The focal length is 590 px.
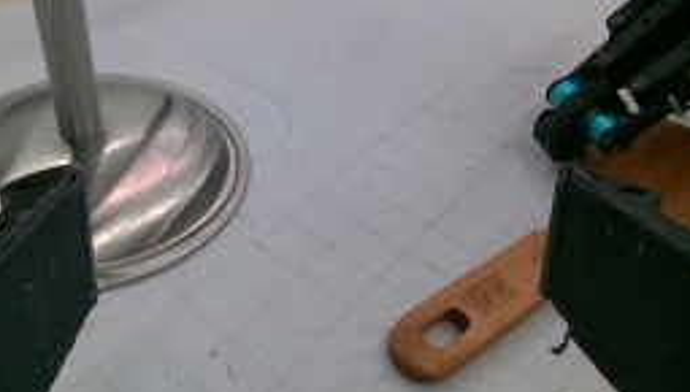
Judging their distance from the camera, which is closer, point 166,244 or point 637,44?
point 166,244

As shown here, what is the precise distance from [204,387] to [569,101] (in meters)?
0.212

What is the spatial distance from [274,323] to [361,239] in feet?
0.182

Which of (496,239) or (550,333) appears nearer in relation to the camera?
(550,333)

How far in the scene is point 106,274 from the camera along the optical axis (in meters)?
0.209

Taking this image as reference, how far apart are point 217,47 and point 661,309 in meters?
0.307

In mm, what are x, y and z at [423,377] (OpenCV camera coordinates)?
(25, 59, 200)

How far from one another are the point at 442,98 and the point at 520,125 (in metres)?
0.043

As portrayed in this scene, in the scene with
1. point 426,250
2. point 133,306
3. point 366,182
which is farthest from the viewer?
point 366,182

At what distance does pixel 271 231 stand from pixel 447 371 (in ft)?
0.284

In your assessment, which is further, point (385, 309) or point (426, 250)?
point (426, 250)

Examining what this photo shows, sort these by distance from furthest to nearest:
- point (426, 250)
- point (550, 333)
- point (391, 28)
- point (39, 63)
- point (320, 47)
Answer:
point (391, 28)
point (320, 47)
point (39, 63)
point (426, 250)
point (550, 333)

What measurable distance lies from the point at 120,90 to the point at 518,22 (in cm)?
27.7

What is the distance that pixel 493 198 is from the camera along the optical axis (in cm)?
27.8

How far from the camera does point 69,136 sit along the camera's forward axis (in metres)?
0.235

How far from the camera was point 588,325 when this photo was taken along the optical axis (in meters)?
0.096

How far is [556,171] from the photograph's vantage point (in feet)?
0.985

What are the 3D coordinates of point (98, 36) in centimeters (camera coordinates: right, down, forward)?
(-15.0, -9.8, 33.6)

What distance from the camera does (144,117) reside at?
27.4 centimetres

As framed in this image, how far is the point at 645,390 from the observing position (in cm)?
8.4

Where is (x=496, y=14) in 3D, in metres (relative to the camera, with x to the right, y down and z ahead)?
(0.105, -0.128, 0.426)

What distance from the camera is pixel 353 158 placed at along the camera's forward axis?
28.4 cm

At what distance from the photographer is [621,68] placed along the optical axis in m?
0.290
